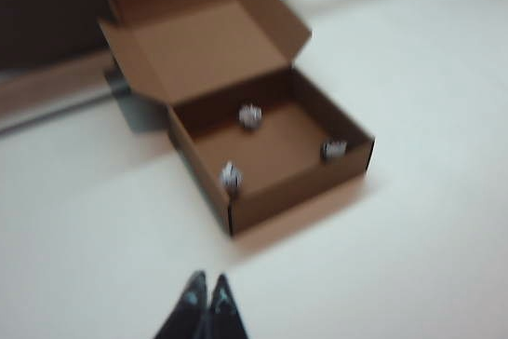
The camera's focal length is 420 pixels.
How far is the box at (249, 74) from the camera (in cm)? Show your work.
Physical size ≈ 23.6 cm
Edges: (169, 123), (304, 42)
Size in pixels = √((304 − 169)² + (123 − 42)²) = 157 px
Distance = focal length × physical size / size in pixels = 420 × 23.6 / 157 = 63.1 cm
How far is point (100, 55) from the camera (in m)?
0.76
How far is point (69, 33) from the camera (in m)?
0.72
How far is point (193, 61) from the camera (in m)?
0.63
